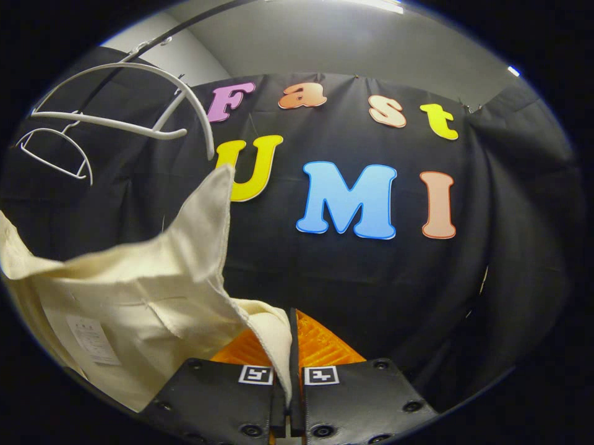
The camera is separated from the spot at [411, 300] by sixty centimetres.
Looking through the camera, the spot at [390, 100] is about seventy centimetres away.
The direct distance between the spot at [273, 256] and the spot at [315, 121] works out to sixty-four centimetres.
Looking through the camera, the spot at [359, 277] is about sixty-three centimetres away.
